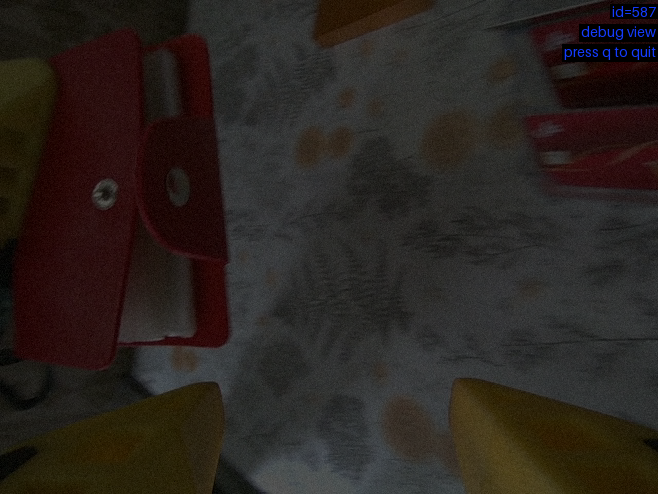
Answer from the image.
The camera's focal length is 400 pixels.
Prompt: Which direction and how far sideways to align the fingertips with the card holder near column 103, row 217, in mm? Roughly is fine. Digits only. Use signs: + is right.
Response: -71

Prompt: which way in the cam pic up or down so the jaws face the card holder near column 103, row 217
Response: up

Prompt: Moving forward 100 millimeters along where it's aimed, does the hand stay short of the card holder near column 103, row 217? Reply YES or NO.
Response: NO

